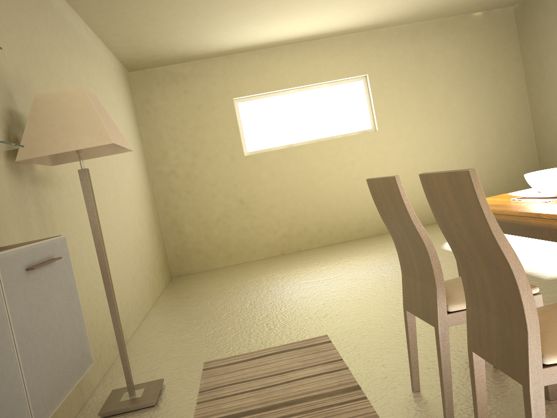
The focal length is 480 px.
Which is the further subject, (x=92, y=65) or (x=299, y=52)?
(x=299, y=52)

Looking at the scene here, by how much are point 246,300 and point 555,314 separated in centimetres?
343

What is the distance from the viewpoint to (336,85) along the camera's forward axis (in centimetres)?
719

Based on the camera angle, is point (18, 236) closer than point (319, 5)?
Yes

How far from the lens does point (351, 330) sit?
10.7ft

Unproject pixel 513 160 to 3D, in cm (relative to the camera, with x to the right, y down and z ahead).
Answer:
(360, -75, 740)

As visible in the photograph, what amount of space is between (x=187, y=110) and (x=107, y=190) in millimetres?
2849

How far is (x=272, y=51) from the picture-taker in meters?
6.99

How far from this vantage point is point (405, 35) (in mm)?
7163

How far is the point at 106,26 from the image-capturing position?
4.99m

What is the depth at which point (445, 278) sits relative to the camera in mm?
4109

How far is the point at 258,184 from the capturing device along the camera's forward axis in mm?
7047

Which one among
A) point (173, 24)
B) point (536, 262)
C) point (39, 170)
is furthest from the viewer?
point (173, 24)

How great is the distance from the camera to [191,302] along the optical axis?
201 inches

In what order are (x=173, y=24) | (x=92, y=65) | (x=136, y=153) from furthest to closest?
(x=136, y=153)
(x=173, y=24)
(x=92, y=65)

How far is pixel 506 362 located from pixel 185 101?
20.2 feet

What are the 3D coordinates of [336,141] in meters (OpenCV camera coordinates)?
(0.86, -0.99, 7.13)

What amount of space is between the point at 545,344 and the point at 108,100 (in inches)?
189

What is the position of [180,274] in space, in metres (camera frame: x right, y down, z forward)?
(-1.42, 0.94, 6.99)

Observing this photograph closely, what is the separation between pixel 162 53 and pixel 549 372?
5.96 m

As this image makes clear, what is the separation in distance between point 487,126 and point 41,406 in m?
7.26

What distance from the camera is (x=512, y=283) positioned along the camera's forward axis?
52.4 inches

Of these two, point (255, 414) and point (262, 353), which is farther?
point (262, 353)
